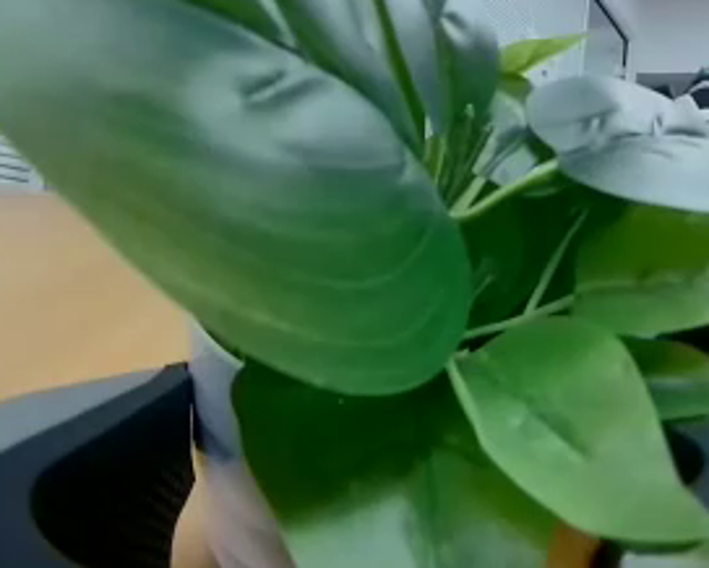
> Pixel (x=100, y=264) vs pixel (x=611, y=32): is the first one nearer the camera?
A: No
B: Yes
B
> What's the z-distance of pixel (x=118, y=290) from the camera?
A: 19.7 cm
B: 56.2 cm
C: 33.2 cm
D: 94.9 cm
C
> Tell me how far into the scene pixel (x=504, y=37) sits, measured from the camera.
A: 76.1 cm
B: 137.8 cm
B
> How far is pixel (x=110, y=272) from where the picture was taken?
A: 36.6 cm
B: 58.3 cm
A
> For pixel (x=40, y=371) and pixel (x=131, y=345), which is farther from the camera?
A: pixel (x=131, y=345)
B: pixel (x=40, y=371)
A
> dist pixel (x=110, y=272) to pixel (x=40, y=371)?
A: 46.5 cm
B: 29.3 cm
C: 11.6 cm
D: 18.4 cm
D
